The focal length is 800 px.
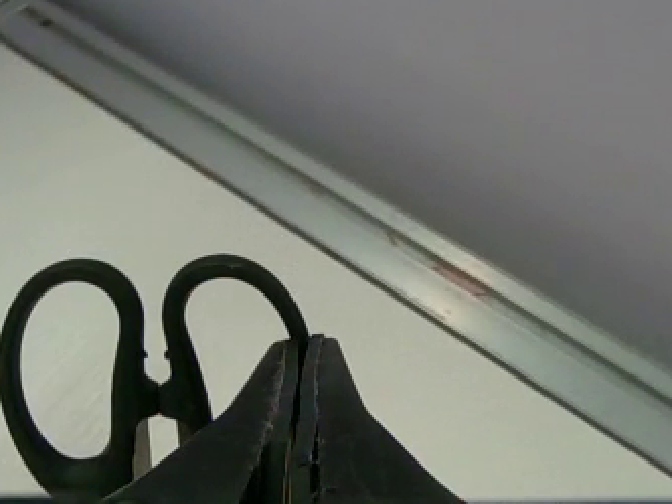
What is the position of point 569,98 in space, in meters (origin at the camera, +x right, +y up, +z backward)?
(0.091, 0.060, -0.311)

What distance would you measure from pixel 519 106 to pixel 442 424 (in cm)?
13.4

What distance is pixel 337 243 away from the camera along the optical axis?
38.5 cm

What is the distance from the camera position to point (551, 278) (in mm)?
384

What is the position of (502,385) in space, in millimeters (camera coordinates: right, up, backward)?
(69, -56, -333)

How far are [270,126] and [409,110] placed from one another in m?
0.115

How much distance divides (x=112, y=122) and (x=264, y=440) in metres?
0.367

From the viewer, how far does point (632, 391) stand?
0.343 meters

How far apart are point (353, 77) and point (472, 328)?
0.134 m

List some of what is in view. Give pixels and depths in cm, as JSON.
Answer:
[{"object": "metal rail", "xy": [553, 357], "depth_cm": 34.9}, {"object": "black-handled scissors", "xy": [98, 369], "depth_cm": 34.6}]

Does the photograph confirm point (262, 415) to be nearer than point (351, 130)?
Yes

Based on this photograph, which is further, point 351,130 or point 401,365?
point 351,130

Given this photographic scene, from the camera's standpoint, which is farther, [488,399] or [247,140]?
[247,140]

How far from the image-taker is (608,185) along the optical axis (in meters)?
0.327

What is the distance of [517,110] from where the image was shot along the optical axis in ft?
1.093

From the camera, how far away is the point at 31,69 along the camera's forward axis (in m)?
0.462

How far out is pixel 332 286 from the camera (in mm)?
365

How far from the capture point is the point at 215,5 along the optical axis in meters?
0.428
